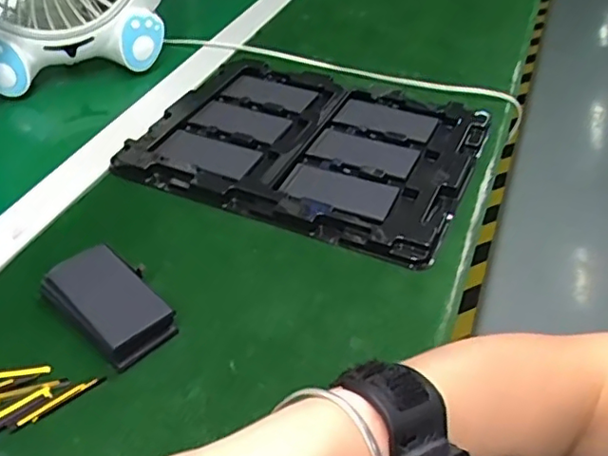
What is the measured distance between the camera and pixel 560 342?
0.34m

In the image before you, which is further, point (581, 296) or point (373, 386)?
point (581, 296)

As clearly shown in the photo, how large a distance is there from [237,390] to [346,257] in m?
0.14

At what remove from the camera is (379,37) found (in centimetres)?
91.5

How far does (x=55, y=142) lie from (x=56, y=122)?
0.02 m

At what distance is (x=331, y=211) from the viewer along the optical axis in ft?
1.51

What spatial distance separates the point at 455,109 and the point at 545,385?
1.225 ft

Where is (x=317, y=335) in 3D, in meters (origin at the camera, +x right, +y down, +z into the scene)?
(0.008, 0.068, 0.380)

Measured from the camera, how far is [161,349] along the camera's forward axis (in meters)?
0.36

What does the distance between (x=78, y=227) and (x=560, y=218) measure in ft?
1.11

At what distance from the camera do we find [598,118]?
281 mm

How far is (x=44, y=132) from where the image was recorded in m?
0.65

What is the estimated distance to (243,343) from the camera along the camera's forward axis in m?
0.37

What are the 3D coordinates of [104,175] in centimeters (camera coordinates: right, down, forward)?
(-17.2, -4.6, 51.1)

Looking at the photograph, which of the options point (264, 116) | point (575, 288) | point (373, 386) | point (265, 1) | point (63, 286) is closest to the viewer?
point (373, 386)

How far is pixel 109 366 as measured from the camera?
1.160 ft

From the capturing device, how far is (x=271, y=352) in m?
0.37

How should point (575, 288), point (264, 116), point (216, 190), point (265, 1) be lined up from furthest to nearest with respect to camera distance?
1. point (265, 1)
2. point (264, 116)
3. point (216, 190)
4. point (575, 288)

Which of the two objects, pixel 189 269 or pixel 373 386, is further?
pixel 189 269

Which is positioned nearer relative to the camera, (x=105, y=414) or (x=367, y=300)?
(x=105, y=414)

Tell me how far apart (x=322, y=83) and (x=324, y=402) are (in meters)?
0.47

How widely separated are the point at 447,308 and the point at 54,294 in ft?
0.84

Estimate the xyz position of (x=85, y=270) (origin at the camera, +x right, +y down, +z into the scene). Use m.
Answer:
(-0.144, 0.028, 0.388)
